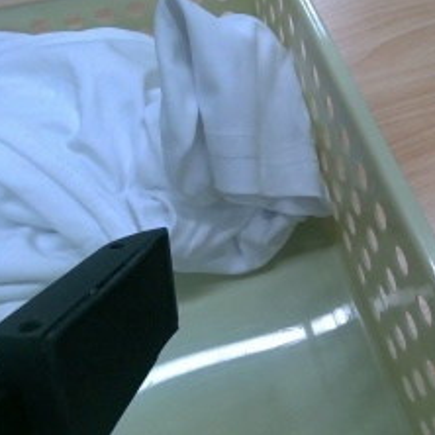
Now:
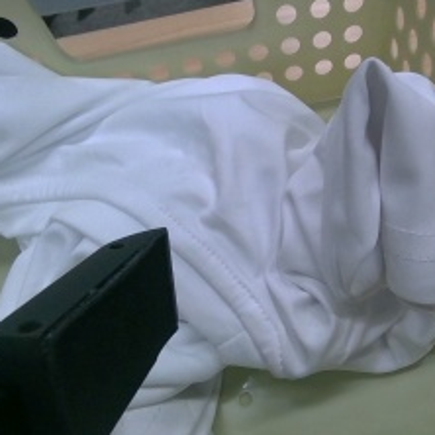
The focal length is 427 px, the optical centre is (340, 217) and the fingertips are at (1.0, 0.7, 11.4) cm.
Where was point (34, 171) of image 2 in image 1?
out of view
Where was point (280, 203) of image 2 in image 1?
[138, 129]
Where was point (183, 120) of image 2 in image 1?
[53, 63]
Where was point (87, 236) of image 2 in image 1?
out of view
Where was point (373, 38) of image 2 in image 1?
out of view
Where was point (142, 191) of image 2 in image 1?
[13, 122]
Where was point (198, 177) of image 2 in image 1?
[65, 109]
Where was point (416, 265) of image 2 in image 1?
[227, 161]
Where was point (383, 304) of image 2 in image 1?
[231, 213]
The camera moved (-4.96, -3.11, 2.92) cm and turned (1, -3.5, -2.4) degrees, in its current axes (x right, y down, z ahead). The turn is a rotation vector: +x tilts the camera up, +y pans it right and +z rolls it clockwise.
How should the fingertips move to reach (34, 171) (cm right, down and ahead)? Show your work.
Same point in image 1: out of view, so can't triangulate
Estimated depth ~ 16.2 cm
Right of the camera ~ -11.8 cm
Down from the camera ~ -1.8 cm
From the fingertips = (right, down, depth) - fingertips = (-11.8, -1.8, 16.2) - (1.0, 0.7, 11.4) = (-12.8, -2.5, 4.8) cm
Is that point where the fingertips would close? no
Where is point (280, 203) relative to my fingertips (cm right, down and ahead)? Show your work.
Same point in image 1: (138, 129)
Lens distortion: small
With the camera's turn undone = (138, 129) rotated by (-1, 3.5, 2.4) degrees = (173, 131)
Parallax in x = 173 - 280 = -107 px
Pixels from centre = 173 - 340 = -167 px
Depth = (focal length * move right - pixels from centre * move ahead) / parallax = (427 * (-4.96) - (-167) * 2.92) / (-107) = (-2117.92 - (-487.64)) / (-107) = -1630.28 / (-107) = 15.2 cm
Right of the camera = (x - centre x) * depth / focal length = (280 - 340) * 15.2 / 427 = -2.1 cm
Down from the camera = (y - centre y) * depth / focal length = (203 - 217) * 15.2 / 427 = -0.5 cm
From the fingertips = (right, down, depth) - fingertips = (-2.1, -0.5, 15.2) - (1.0, 0.7, 11.4) = (-3.1, -1.2, 3.8) cm
Is that point where the fingertips would close? no
